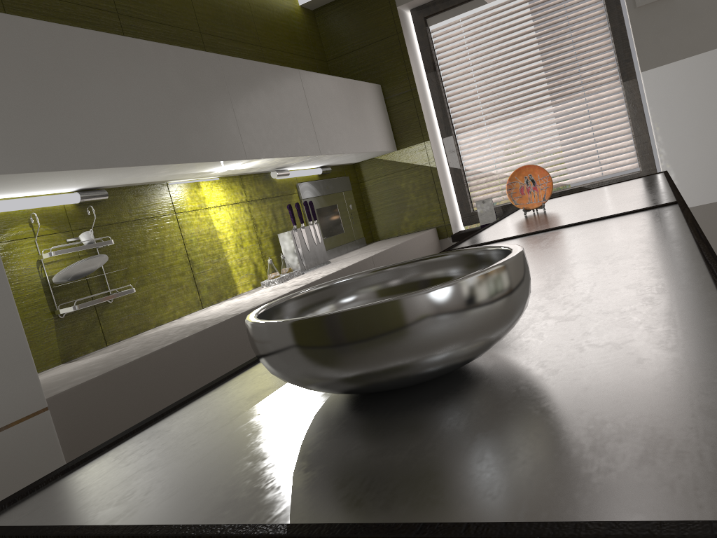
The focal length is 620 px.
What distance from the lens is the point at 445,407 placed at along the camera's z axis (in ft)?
1.79

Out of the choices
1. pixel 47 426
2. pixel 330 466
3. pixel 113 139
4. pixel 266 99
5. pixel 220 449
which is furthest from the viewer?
pixel 266 99

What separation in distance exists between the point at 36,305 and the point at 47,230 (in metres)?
0.25

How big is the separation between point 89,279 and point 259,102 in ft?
3.46

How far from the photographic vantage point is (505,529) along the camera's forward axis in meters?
0.33

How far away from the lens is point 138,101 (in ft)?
6.67

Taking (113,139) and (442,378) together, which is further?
(113,139)

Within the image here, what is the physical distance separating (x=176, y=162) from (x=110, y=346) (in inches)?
26.3

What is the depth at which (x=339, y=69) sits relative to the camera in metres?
4.10

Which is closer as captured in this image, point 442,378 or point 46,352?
point 442,378

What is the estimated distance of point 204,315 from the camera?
7.63 feet

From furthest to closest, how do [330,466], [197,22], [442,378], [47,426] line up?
[197,22] > [47,426] > [442,378] > [330,466]

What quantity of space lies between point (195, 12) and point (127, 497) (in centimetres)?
287

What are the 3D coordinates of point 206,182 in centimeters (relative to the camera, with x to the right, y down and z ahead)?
(-68, -39, 279)

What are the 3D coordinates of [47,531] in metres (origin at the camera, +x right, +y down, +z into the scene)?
(-0.24, 0.21, 0.49)

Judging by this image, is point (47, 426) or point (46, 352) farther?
point (46, 352)

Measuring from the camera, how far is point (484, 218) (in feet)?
12.8

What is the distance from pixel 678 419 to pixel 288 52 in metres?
3.63

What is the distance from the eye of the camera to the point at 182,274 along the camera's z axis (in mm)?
2541

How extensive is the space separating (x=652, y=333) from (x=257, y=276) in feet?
8.26

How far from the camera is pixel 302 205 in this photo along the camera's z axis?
3.49 metres

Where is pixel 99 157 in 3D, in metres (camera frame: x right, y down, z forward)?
(-0.77, -0.33, 1.84)

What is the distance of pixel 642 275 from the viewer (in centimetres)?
86
